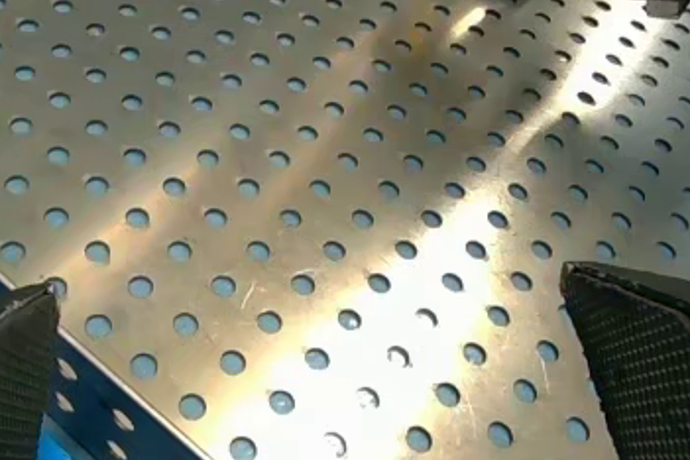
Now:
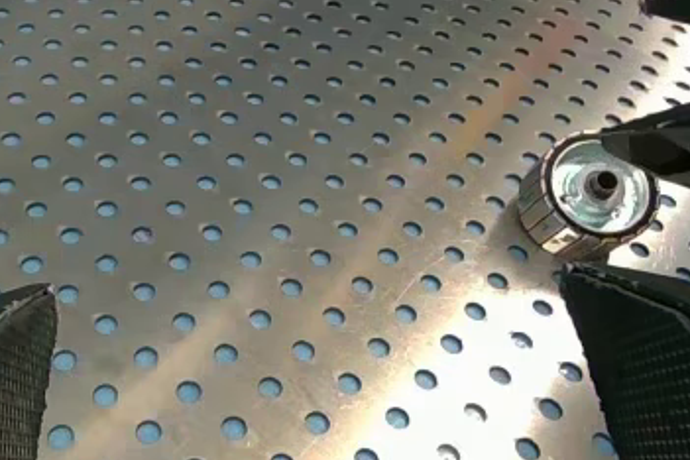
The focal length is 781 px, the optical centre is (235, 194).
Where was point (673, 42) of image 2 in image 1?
out of view
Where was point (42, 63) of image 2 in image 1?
out of view
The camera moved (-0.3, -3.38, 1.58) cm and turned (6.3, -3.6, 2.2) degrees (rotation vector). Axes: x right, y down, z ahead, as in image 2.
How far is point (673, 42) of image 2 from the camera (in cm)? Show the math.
Match in image 1: out of view, so can't triangulate
Depth ≈ 35.3 cm
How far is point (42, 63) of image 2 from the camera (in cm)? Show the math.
Match in image 1: out of view, so can't triangulate
Depth ≈ 29.0 cm
